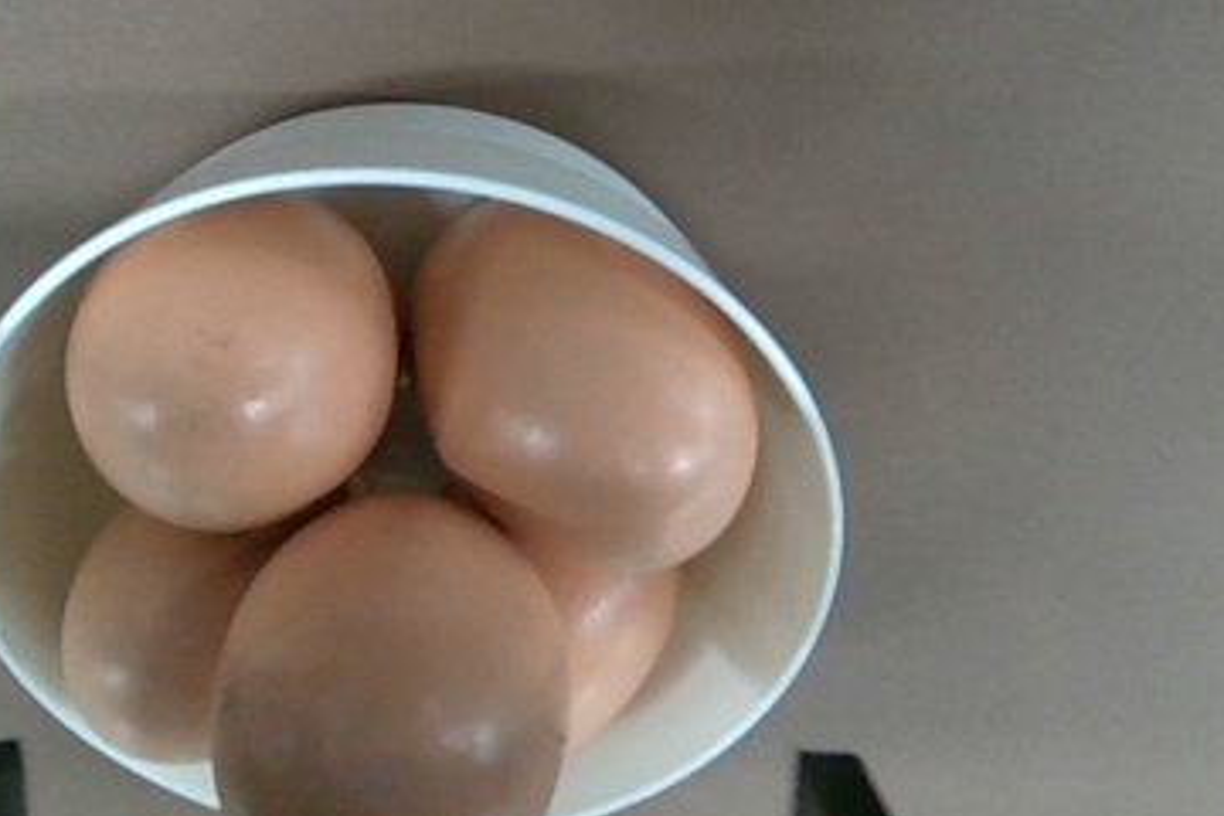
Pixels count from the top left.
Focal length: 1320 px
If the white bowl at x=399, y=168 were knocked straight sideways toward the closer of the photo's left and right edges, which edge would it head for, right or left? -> Left.
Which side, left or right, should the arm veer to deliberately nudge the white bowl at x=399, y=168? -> Left.
